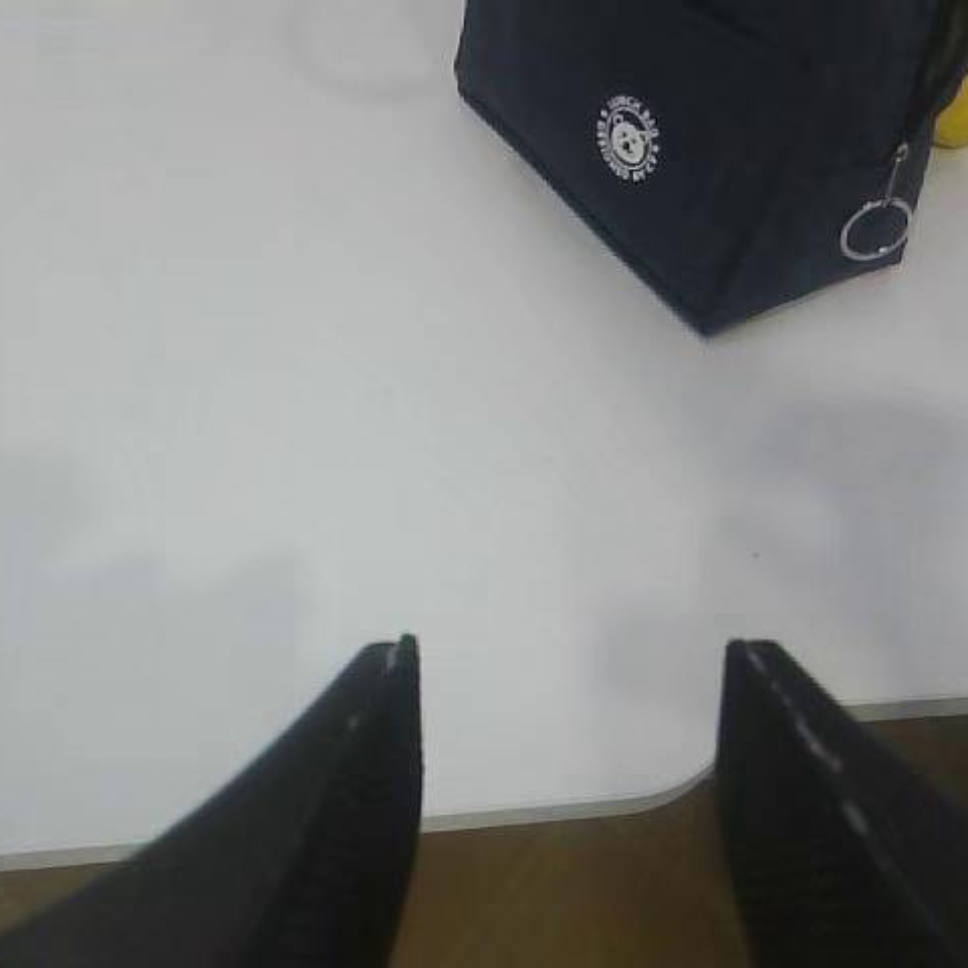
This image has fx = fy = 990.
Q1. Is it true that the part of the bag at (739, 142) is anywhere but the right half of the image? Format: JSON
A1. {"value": "no"}

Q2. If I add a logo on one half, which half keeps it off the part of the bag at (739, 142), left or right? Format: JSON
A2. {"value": "left"}

